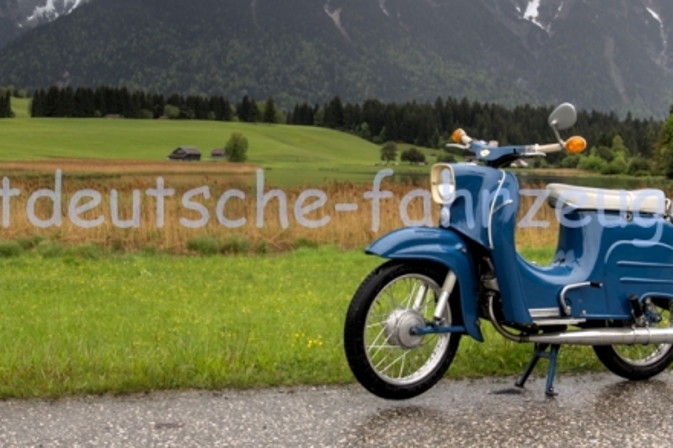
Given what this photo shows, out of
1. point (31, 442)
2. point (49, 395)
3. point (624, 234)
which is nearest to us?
point (31, 442)

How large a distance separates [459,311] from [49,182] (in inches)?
736

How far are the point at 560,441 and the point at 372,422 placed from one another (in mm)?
1000

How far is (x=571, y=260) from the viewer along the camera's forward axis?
6.49 metres

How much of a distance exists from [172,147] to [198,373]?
74.2 meters

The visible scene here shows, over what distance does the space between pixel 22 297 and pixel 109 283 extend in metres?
1.62

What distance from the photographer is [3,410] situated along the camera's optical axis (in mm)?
5186

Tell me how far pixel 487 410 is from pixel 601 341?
1.10 m

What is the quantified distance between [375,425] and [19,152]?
63.2m

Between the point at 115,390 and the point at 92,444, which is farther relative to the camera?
the point at 115,390

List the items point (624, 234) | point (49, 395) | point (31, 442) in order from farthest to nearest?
point (624, 234) > point (49, 395) > point (31, 442)

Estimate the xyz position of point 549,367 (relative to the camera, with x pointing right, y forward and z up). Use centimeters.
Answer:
(137, 606, -93)

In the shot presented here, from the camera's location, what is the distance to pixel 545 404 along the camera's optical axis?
573 centimetres

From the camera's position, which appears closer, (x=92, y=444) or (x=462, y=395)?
(x=92, y=444)

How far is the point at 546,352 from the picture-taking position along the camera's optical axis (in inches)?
255

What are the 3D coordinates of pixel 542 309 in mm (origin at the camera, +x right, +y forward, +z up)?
(1332, 6098, -557)

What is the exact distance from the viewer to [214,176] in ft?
93.6

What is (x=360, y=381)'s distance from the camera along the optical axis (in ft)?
18.4

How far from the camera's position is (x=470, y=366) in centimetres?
654

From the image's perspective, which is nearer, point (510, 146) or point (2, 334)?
point (510, 146)

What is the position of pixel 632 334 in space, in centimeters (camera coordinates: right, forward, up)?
(195, 623, -73)

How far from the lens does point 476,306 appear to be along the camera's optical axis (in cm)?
590

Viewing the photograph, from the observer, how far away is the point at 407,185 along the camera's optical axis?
24.8 m
